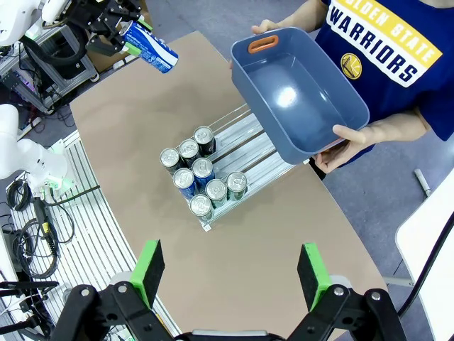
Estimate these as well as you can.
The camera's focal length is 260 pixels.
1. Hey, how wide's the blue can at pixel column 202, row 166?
45 millimeters
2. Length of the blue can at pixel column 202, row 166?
63 millimeters
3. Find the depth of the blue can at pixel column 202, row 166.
622 millimeters
